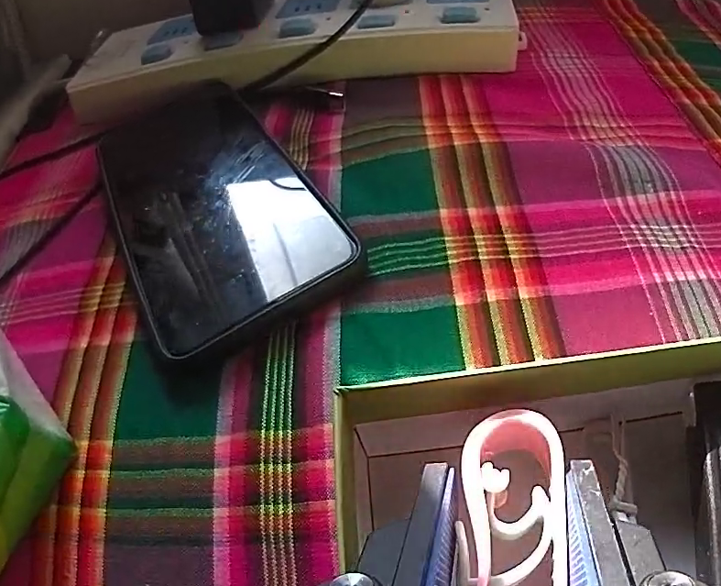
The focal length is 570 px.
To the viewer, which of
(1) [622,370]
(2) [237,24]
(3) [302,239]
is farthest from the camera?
(2) [237,24]

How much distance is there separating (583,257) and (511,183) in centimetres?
4.4

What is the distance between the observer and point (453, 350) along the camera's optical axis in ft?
0.54

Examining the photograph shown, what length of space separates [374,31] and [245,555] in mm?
234

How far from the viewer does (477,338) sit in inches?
6.48

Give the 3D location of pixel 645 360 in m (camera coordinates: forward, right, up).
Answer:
(0.117, 0.065, -0.015)

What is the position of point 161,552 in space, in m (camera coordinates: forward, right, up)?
(0.139, -0.059, -0.068)

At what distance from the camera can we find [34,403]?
0.494 ft

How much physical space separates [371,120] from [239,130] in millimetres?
59

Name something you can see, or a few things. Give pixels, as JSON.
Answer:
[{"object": "pink plastic clip", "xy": [512, 517]}]

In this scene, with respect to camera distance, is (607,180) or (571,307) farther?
(607,180)

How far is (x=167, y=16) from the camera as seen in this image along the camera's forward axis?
0.39 metres

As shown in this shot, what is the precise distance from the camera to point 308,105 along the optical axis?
10.38 inches

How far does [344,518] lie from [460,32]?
23.1cm

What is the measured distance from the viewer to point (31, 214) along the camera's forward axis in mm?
251

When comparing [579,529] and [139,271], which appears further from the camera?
[139,271]

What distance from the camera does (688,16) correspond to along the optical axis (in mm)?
311

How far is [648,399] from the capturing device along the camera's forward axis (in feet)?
0.42
